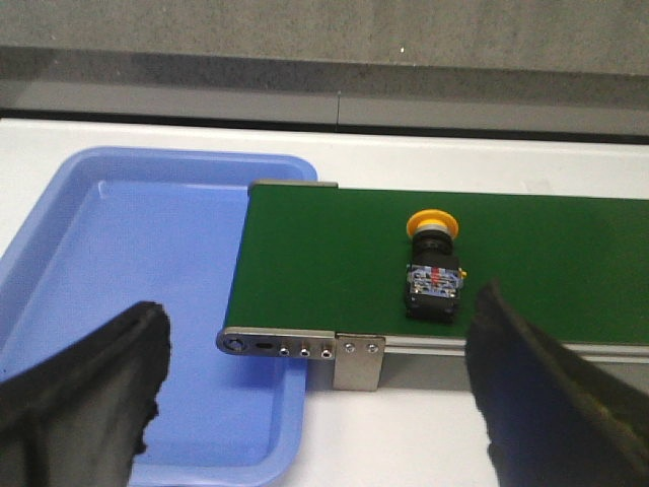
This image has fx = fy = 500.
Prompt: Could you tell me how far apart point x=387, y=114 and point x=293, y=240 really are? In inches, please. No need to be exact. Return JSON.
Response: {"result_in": 11}

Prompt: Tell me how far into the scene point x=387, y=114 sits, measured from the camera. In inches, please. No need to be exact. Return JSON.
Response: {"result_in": 24}

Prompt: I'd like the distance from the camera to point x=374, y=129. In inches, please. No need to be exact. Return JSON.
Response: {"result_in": 25}

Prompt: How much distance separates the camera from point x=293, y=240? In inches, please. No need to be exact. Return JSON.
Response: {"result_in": 16}

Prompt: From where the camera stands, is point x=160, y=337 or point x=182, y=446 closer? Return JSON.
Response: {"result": "point x=160, y=337"}

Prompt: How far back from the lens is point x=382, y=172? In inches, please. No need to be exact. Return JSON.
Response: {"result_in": 22}

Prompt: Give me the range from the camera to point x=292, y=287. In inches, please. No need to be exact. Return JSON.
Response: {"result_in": 14}

